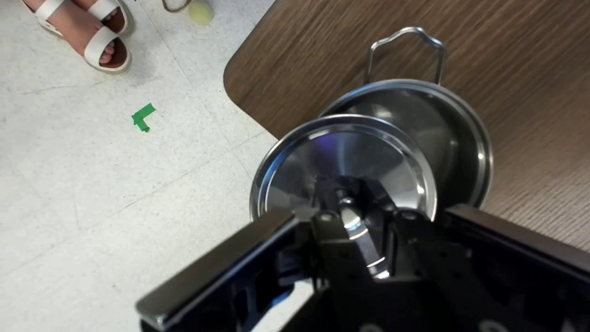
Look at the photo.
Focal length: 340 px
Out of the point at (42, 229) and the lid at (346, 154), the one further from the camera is the point at (42, 229).
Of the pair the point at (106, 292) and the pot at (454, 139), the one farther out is the point at (106, 292).
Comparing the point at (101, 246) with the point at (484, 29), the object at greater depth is the point at (101, 246).
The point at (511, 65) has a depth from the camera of 17.9cm.
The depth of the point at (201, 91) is 86.9cm.
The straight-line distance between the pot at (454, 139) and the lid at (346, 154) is 6.3cm.
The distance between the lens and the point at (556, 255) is 9.6cm.
